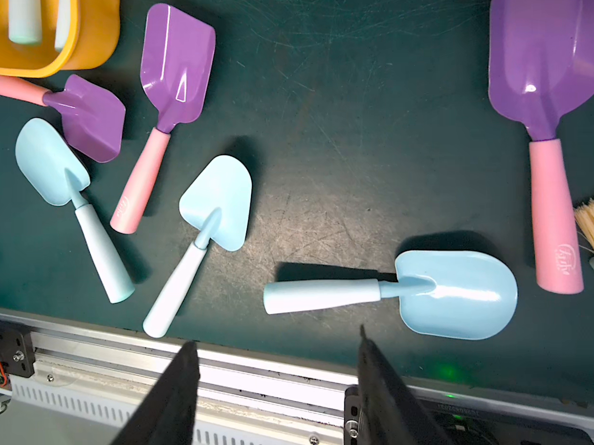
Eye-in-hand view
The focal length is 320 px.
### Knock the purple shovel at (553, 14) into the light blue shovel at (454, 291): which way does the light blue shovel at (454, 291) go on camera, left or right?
left

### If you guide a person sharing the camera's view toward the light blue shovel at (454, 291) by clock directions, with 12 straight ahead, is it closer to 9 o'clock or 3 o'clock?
3 o'clock

